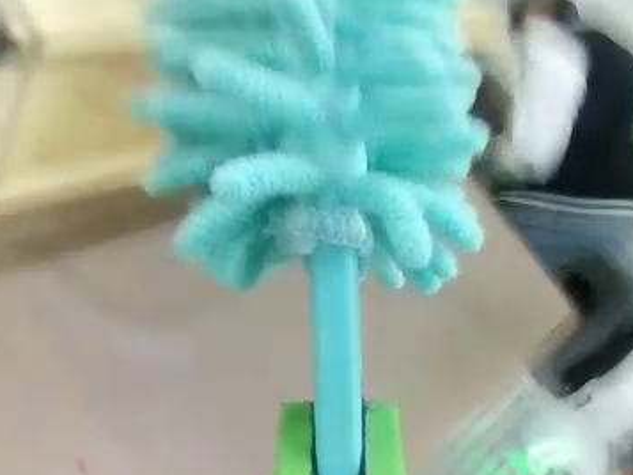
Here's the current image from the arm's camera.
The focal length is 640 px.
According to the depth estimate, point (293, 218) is 0.120 m from the camera.
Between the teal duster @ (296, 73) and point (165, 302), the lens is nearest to the teal duster @ (296, 73).
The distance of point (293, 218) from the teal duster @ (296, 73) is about 0.028 m.
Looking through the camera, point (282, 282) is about 0.871 m away.
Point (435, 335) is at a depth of 0.967 m.
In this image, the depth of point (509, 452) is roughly 1.083 m.
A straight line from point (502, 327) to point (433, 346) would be 0.186 m long.
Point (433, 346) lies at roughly 0.952 m from the camera.
